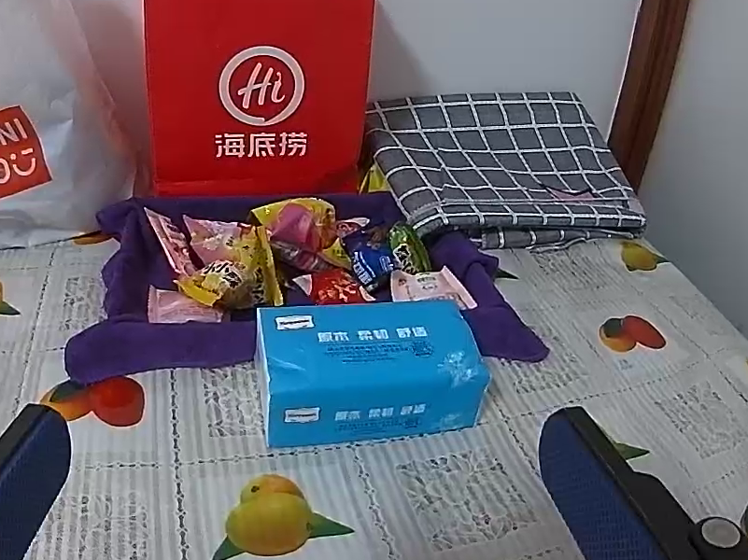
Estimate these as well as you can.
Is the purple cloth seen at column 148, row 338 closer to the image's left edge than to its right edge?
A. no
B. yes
B.
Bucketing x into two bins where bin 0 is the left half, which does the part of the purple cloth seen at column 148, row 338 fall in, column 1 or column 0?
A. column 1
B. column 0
B.
